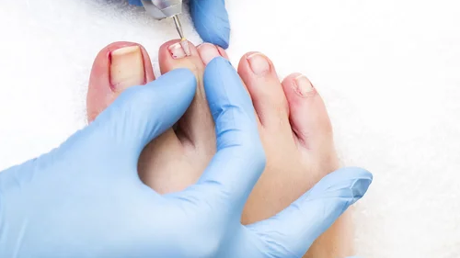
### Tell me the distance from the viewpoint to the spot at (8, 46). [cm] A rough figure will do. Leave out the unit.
31

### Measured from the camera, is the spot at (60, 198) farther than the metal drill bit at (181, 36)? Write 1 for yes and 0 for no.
0

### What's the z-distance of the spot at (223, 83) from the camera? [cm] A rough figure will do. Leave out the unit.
29

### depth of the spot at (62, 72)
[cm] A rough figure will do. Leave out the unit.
31

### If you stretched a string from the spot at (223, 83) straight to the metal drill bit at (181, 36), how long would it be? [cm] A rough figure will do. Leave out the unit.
3

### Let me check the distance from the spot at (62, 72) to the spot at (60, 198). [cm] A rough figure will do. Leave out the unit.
6

